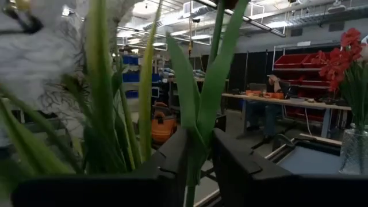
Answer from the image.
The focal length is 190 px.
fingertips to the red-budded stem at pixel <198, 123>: 13 mm
